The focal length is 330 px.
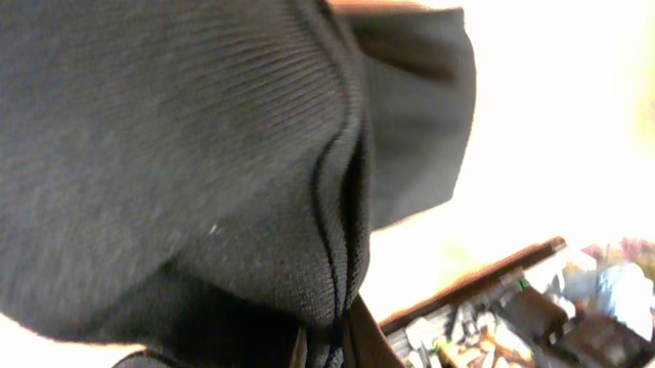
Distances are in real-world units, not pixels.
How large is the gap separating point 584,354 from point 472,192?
0.711 ft

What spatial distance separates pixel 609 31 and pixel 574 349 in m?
0.33

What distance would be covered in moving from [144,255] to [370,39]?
168 mm

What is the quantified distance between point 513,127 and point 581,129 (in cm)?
13.2

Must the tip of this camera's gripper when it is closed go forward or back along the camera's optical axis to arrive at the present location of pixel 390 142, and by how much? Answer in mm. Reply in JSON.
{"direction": "forward", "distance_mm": 157}

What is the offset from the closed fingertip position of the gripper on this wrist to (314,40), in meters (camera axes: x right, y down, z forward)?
(-0.006, -0.108, 0.075)

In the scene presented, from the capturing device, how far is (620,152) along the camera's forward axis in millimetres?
459

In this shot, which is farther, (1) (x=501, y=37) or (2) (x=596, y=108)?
(2) (x=596, y=108)

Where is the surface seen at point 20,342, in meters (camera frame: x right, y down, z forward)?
(-0.184, 0.095, 0.197)

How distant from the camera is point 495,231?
404 millimetres

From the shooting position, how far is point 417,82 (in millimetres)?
236

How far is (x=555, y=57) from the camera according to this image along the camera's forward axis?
298mm

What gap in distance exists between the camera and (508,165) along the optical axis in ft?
1.14

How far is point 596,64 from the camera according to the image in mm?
333

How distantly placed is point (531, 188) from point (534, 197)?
0.02 meters

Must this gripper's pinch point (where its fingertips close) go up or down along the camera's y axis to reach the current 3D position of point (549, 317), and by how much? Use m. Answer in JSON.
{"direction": "down", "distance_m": 0.129}

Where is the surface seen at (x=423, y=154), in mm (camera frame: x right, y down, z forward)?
(78, -25, 274)

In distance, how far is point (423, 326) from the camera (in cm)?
39.1

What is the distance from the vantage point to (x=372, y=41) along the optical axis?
20.2 cm

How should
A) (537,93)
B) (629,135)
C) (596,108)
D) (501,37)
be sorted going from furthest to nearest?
1. (629,135)
2. (596,108)
3. (537,93)
4. (501,37)

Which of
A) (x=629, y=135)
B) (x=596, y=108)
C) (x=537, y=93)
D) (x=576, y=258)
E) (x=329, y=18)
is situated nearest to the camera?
(x=329, y=18)

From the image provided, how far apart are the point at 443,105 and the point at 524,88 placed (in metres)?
0.10

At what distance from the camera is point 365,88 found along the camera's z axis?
0.705ft

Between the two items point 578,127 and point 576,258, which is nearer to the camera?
point 578,127

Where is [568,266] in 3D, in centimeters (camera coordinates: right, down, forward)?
(38.6, 13.1, 52.8)

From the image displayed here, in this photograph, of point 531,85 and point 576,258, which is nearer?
point 531,85

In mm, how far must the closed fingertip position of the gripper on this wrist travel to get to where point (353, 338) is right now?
32
